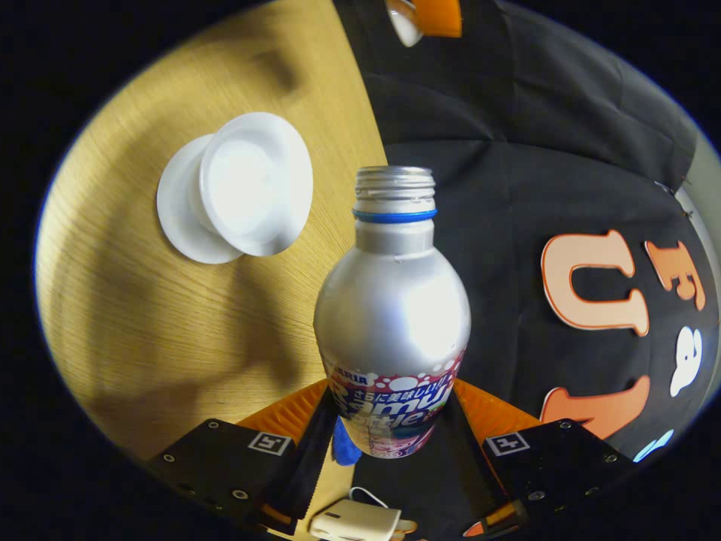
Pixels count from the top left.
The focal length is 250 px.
quick q: the point at [219, 372] under 20 cm from the cam? Answer: Yes
Which object, the point at [358, 247] or the point at [438, 231], has more distance to the camera? Answer: The point at [438, 231]
is the point at [406, 211] closer than 10 cm to the camera Answer: Yes
Please compare the point at [300, 313] and the point at [389, 381] and say which is nearer to the camera. Answer: The point at [389, 381]
camera to the point at [481, 276] distance pls Answer: Approx. 39.6 cm
